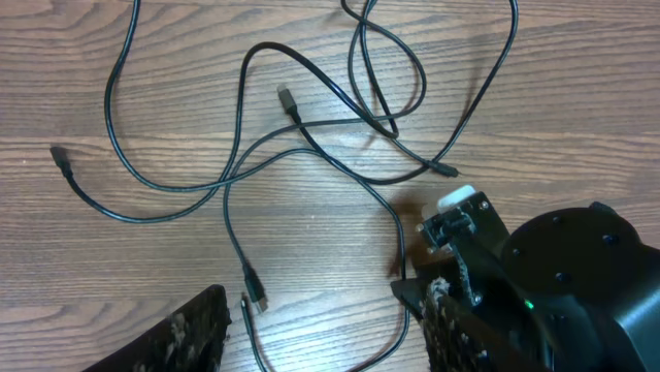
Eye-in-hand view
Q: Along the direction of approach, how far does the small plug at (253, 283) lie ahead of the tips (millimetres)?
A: About 185 mm
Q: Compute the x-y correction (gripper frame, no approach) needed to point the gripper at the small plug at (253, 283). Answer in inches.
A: Left by 3.0 in, down by 6.3 in
